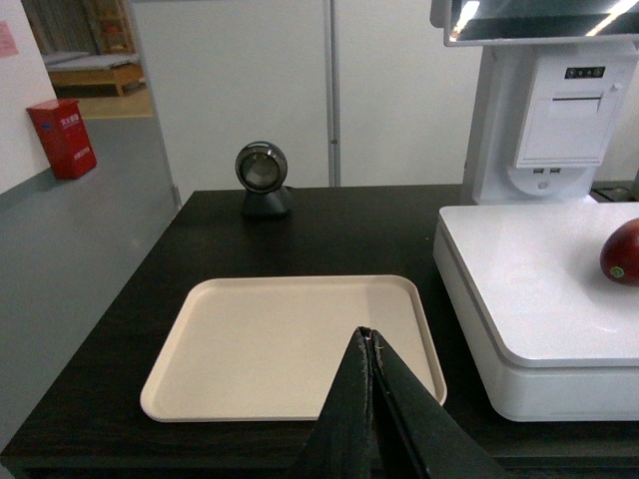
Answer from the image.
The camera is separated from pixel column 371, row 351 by 8.8cm.
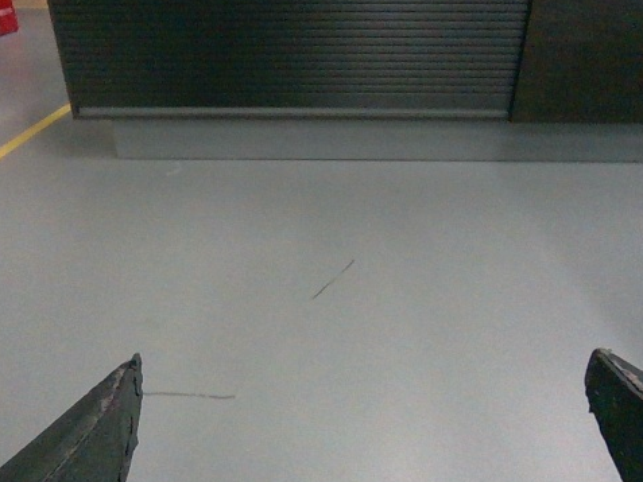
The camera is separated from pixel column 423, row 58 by 157.8cm.
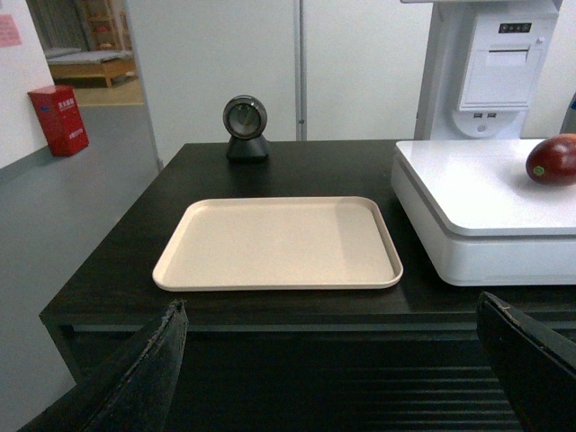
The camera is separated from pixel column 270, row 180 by 69.4cm.
